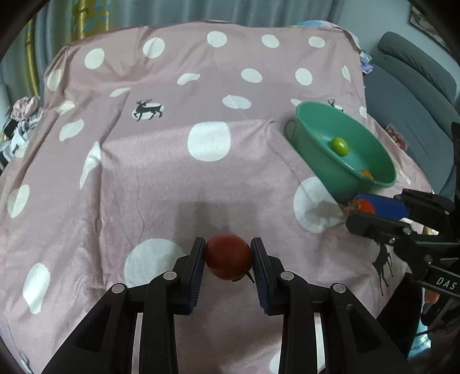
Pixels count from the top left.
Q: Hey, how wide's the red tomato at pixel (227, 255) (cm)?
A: ~3.2 centimeters
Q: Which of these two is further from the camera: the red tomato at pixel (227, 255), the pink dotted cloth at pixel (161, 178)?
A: the pink dotted cloth
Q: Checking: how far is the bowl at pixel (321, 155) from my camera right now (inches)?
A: ~7.7 inches
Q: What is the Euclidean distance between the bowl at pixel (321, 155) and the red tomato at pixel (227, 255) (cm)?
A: ~17.4 centimeters
